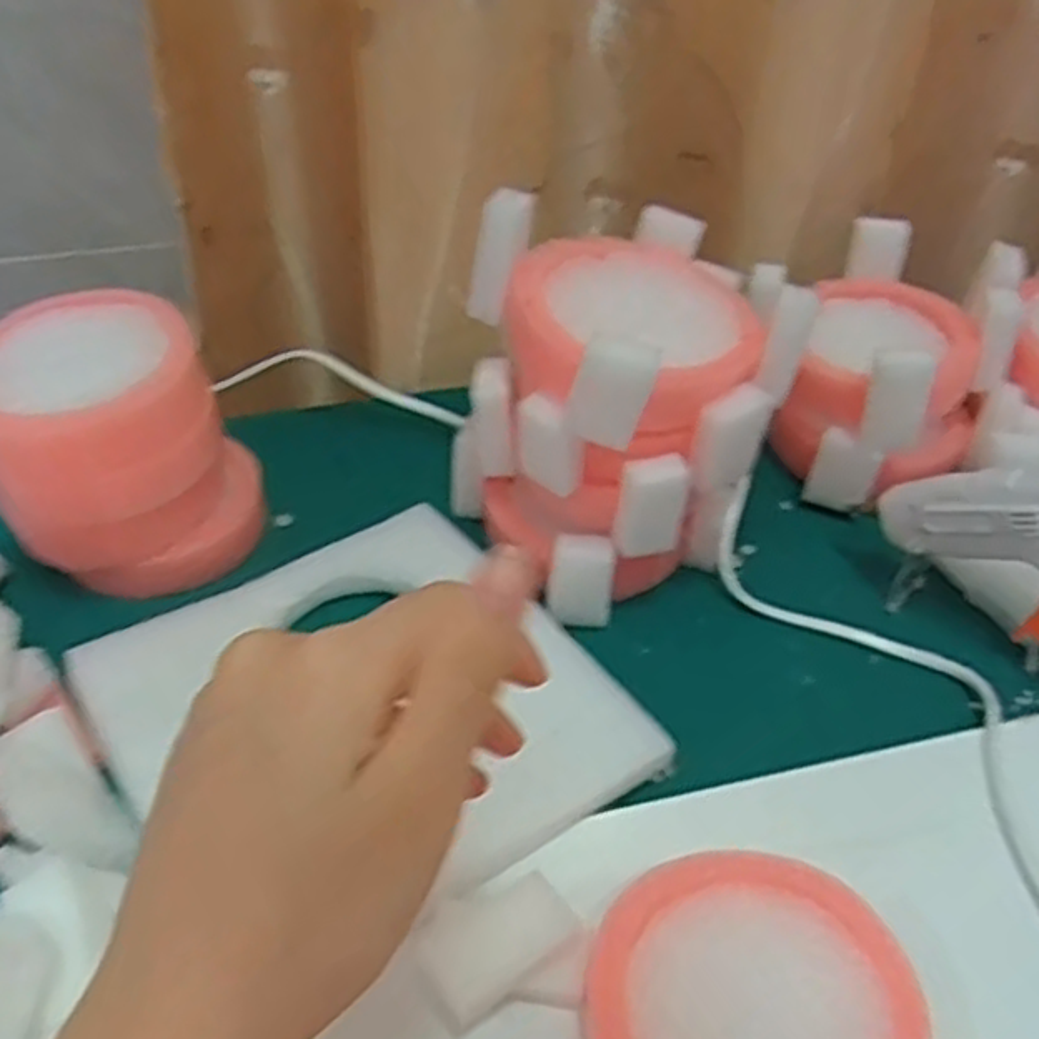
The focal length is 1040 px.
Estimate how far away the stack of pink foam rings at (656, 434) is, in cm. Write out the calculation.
Edge pixels: (599, 237), (599, 627)
Physical size ≈ 17.3 cm
Apparent size = 627 − 237 = 390 px
Distance = focal length × physical size / apparent size = 1040 × 17.3 / 390 = 46.1 cm
